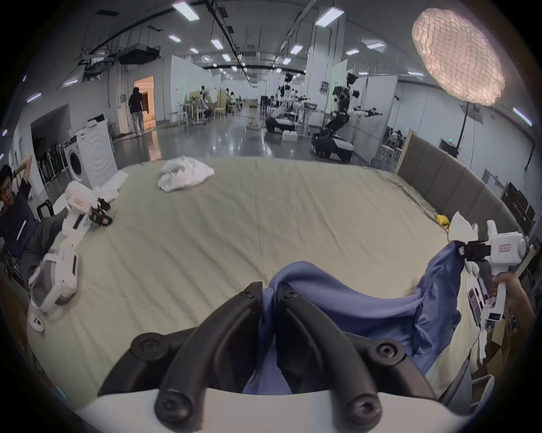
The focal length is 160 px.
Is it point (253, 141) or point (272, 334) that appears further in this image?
point (253, 141)

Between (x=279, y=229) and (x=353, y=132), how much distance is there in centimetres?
361.0

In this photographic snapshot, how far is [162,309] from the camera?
22.4cm

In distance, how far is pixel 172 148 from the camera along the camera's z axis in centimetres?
253.2

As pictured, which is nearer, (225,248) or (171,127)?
(225,248)

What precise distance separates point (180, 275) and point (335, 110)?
287.0 centimetres

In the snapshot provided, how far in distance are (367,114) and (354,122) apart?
1115mm

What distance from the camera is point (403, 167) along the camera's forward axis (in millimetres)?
893

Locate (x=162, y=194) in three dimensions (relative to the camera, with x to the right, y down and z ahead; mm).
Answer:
(-398, -82, 497)

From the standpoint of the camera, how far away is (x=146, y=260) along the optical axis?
0.296 metres

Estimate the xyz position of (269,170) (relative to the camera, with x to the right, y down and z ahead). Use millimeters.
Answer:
(-10, -213, 704)

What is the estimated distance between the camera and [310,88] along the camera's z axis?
4069mm

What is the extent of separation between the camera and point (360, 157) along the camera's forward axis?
2779 mm

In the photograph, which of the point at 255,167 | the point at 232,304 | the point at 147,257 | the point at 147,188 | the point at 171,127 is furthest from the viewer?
the point at 171,127

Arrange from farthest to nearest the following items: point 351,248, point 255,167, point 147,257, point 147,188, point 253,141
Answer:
point 253,141
point 255,167
point 147,188
point 351,248
point 147,257

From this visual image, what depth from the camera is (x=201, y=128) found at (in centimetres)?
379.4

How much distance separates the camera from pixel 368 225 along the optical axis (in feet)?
1.555

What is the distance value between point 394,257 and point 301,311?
46.5cm

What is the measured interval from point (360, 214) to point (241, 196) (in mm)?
420

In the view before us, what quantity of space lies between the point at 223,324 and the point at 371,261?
0.419m

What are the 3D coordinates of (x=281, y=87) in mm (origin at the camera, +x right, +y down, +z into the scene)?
(230, -2996, 2912)

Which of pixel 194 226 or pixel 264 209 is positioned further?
pixel 264 209

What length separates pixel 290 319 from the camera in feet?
0.235
